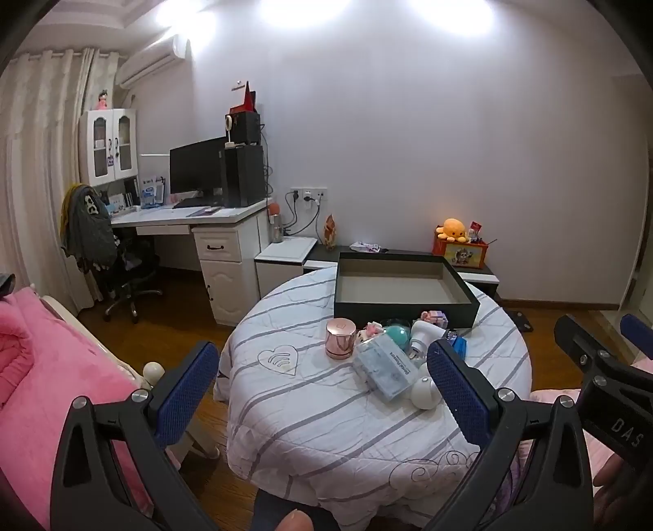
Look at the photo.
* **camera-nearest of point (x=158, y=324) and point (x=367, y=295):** Point (x=367, y=295).
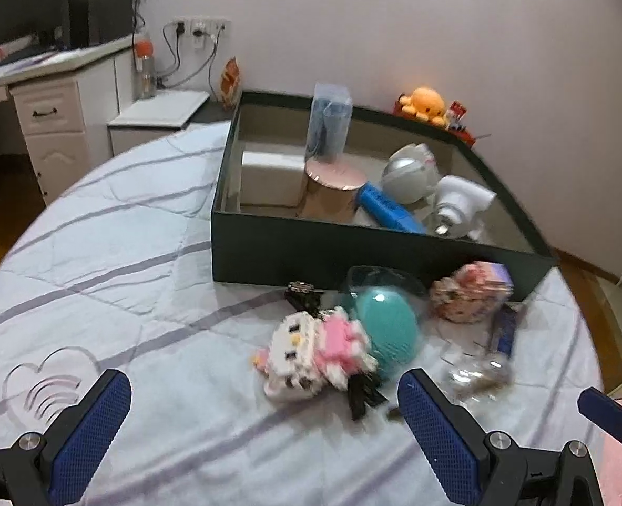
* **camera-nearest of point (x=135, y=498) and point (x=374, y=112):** Point (x=135, y=498).
